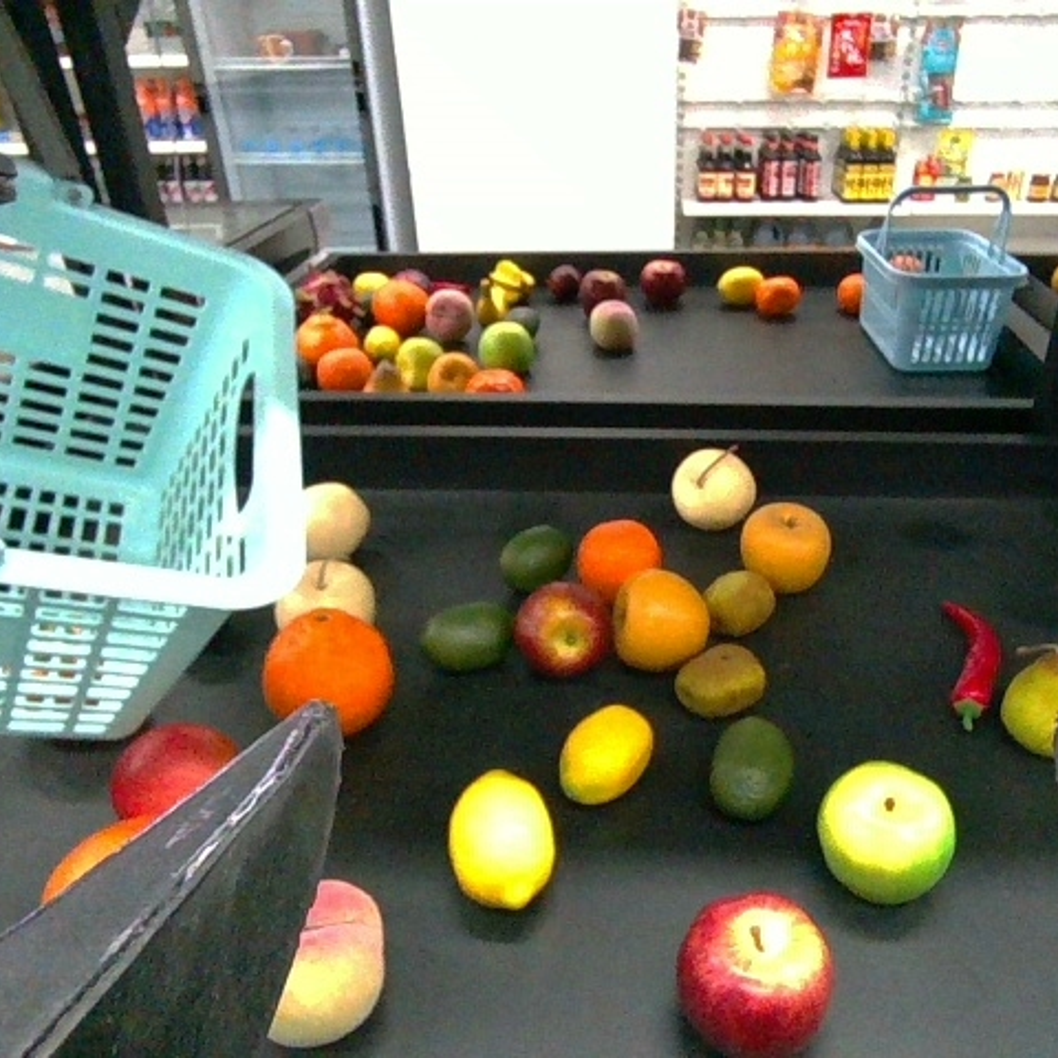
Out of the red apple at pixel (757, 973) and the red chili, the one further from the camera is the red chili.
The green apple at pixel (884, 829) has a depth from the camera of 21.2 in.
Measured in 3D, the distance from the red chili at pixel (973, 660) to the green apple at pixel (884, 829) is 9.6 in.
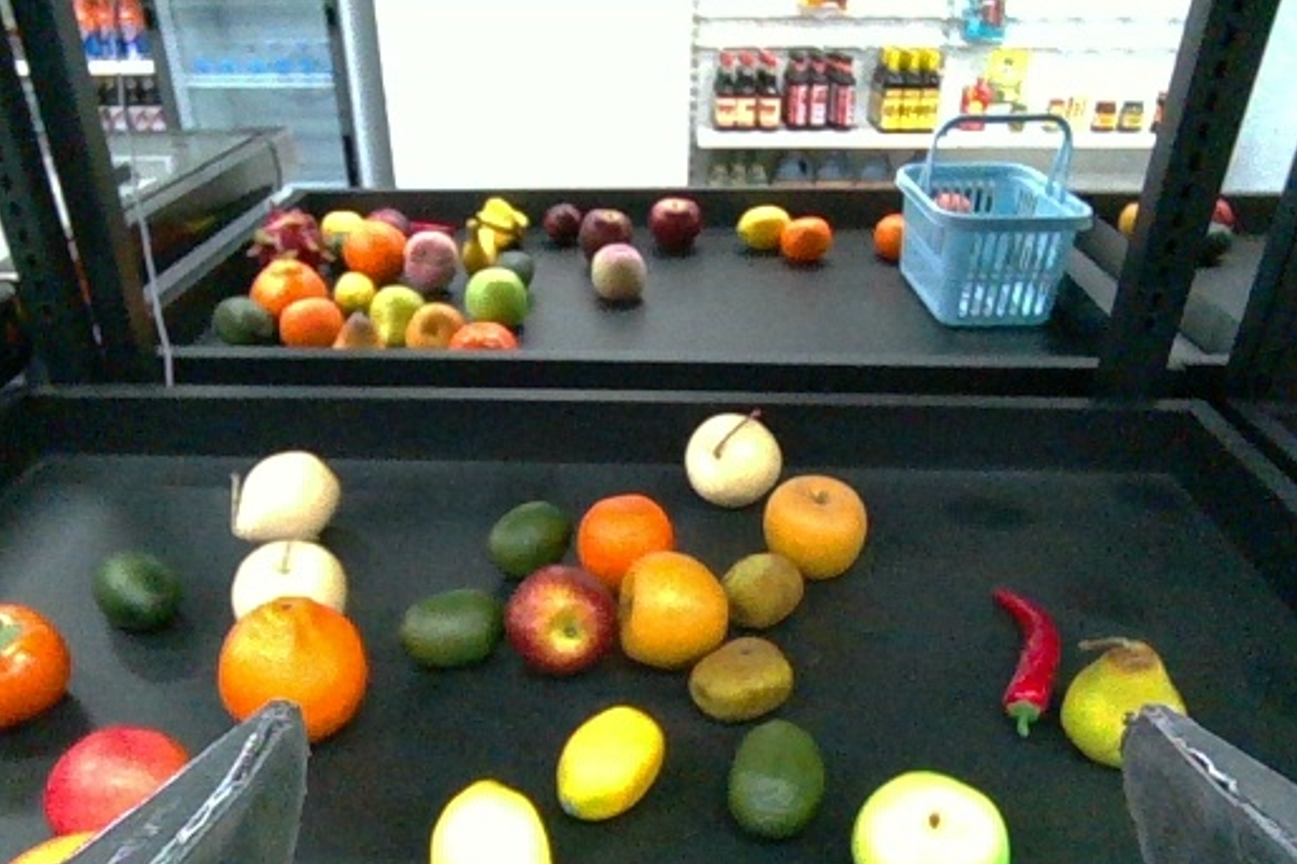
Out of the green apple and the chili, the one further from the camera is the chili.
The avocado has a depth from the camera of 23.6 in.
Measured in 3D, the distance from the chili at pixel (1028, 658) to the avocado at pixel (776, 777) is 9.7 in.
